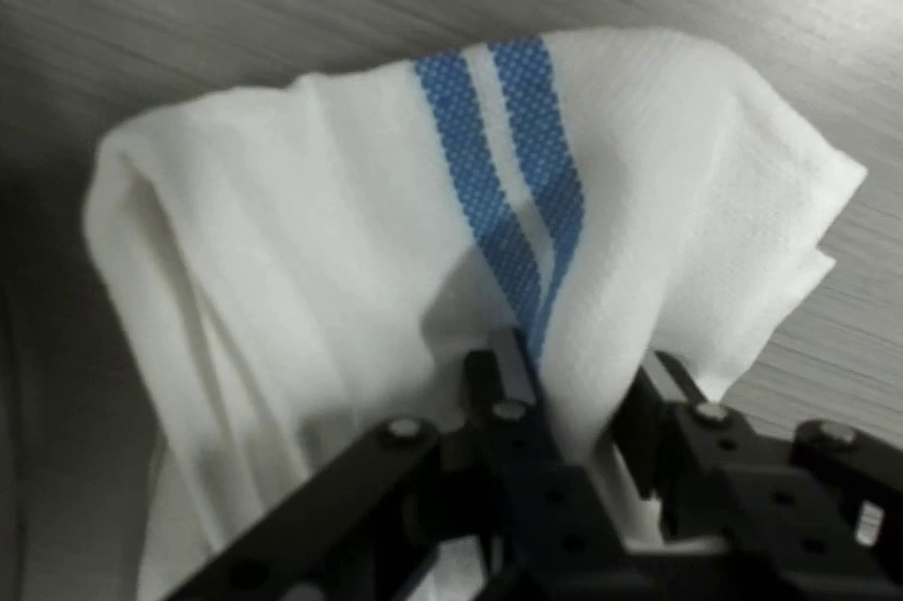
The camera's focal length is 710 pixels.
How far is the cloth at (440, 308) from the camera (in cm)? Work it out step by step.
True span: about 15.2 cm
Edges: (135, 354), (820, 251)
Span in pixels = sqrt((820 - 135)^2 + (354 - 251)^2) = 693 px
Distance from the camera = focal length * true span / span in pixels = 710 * 15.2 / 693 = 15.6 cm
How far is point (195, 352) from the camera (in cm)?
14.8
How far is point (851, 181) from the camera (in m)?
0.155
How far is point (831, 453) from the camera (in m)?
0.116
